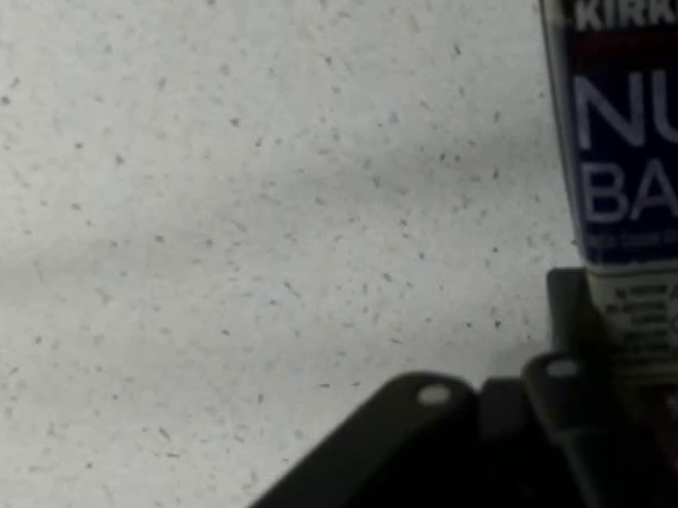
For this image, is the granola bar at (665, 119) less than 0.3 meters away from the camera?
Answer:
Yes.
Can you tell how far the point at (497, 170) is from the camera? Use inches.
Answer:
Approx. 9.4 inches.
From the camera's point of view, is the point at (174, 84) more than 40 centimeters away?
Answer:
No.
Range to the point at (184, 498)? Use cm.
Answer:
Approx. 30.7 centimeters.
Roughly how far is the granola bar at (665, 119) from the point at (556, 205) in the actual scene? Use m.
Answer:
Approx. 0.108 meters.
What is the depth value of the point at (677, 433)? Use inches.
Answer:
Approx. 6.1 inches.
